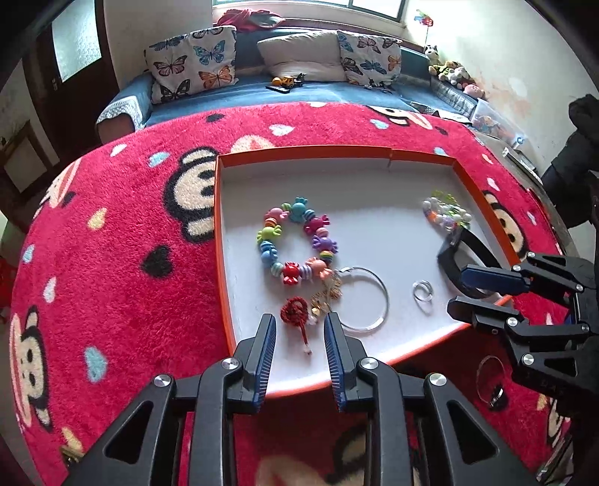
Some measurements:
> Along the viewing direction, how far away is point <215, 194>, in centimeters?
~15.8 centimeters
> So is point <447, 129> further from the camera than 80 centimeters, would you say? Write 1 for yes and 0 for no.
0
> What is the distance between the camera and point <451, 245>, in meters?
~0.172 meters
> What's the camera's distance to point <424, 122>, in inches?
~13.4 inches
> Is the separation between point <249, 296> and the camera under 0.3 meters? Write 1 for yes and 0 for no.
1
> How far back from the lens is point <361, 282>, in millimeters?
~172 millimeters
